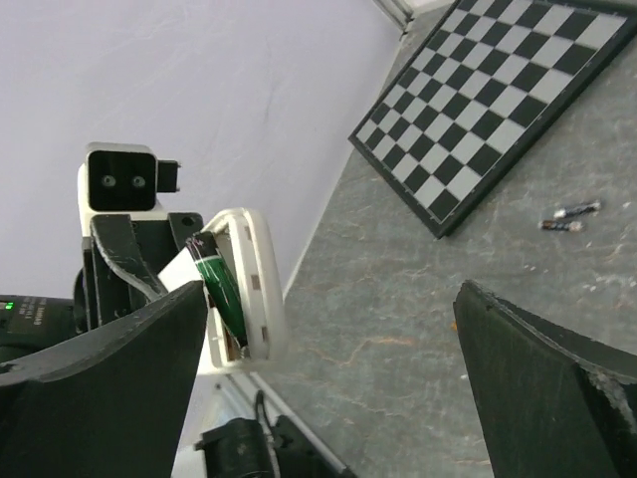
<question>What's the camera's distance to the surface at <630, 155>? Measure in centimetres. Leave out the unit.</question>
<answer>39.5</answer>
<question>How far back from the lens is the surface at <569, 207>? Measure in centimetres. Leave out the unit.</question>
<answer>41.9</answer>
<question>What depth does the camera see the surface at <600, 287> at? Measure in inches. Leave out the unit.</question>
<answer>14.7</answer>
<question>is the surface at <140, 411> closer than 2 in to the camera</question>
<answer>no</answer>
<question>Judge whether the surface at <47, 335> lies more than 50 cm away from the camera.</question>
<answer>no</answer>
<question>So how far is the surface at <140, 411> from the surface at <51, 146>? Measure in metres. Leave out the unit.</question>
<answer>0.618</answer>
